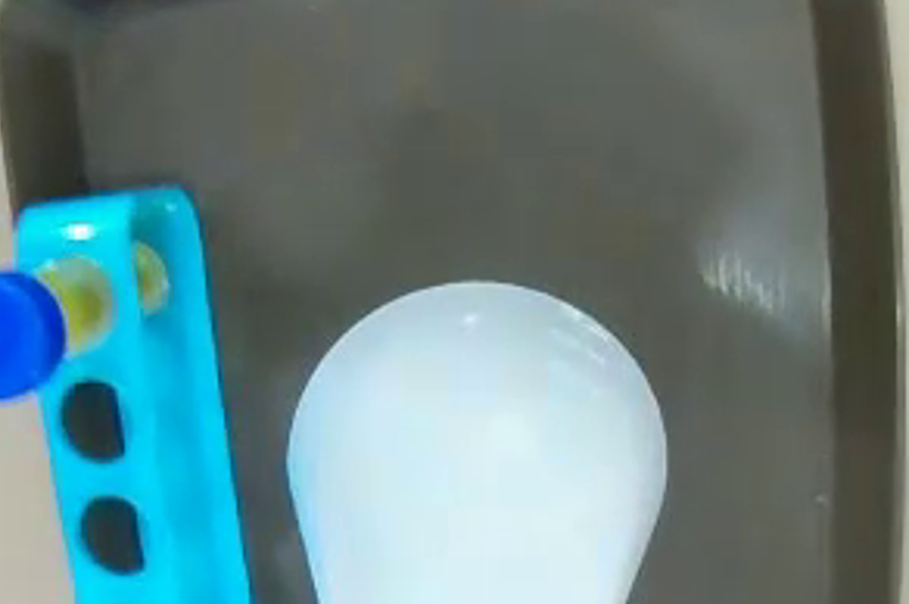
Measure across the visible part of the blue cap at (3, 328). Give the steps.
Real size ≈ 3.4 cm
Opposite edges: (3, 272), (3, 400)
Apparent size = 400 − 272 = 128 px
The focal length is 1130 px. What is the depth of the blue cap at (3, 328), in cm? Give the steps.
Distance = focal length × real size / apparent size = 1130 × 3.4 / 128 = 30.0 cm
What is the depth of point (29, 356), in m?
0.287
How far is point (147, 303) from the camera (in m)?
0.347
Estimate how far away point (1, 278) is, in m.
0.286
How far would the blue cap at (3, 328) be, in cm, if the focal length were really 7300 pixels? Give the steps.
Distance = focal length × real size / apparent size = 7300 × 3.4 / 128 = 193.9 cm
